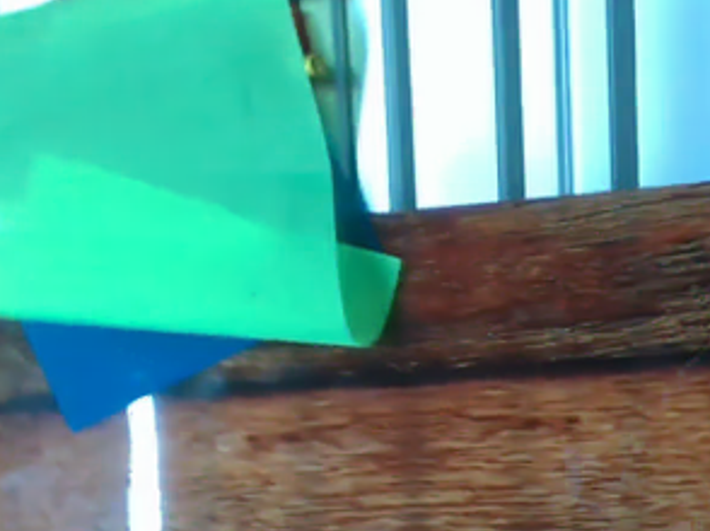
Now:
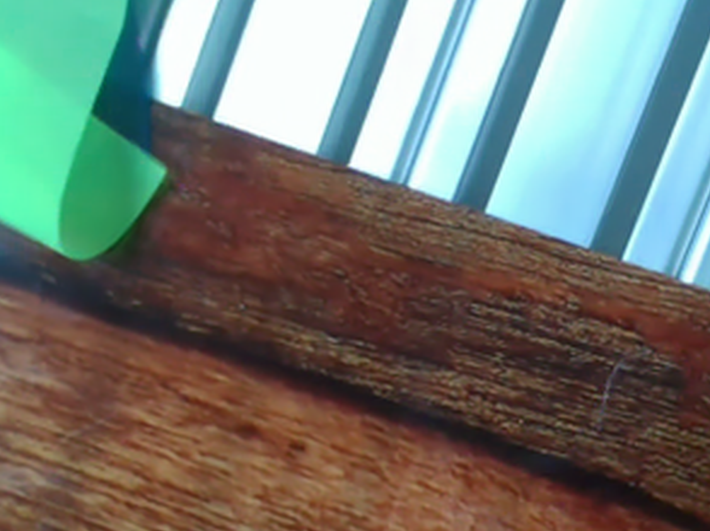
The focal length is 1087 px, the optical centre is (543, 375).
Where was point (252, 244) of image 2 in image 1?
[480, 286]
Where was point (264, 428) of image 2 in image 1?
[542, 417]
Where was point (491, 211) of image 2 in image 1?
[643, 184]
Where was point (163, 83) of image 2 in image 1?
[371, 198]
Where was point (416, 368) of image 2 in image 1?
[636, 324]
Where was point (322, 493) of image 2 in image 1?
[604, 448]
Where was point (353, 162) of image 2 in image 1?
[528, 195]
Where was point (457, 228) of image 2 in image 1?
[624, 207]
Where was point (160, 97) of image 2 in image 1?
[374, 209]
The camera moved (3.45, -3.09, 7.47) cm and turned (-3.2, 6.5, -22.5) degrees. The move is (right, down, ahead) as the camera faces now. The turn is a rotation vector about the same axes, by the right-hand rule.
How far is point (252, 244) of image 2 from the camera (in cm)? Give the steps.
Same point in image 1: (480, 286)
Lens distortion: small
With the camera's turn undone = (480, 286) rotated by (3.2, -6.5, 22.5) degrees = (409, 183)
Disparity in x = 409 - 252 = 157 px
Pixels from centre = 409 - 543 = -134 px
Depth = (focal length × move right - pixels from centre × move ahead) / disparity = (1087 × 3.45 - (-134) × 7.47) / 157 = (3750.15 - (-1000.98)) / 157 = 4751.13 / 157 = 30.3 cm
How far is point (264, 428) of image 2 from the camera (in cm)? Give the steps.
Same point in image 1: (542, 417)
Lens distortion: small
With the camera's turn undone = (542, 417) rotated by (3.2, -6.5, 22.5) degrees = (417, 330)
Disparity in x = 417 - 264 = 153 px
Pixels from centre = 417 - 543 = -126 px
Depth = (focal length × move right - pixels from centre × move ahead) / disparity = (1087 × 3.45 - (-126) × 7.47) / 153 = (3750.15 - (-941.22)) / 153 = 4691.37 / 153 = 30.7 cm
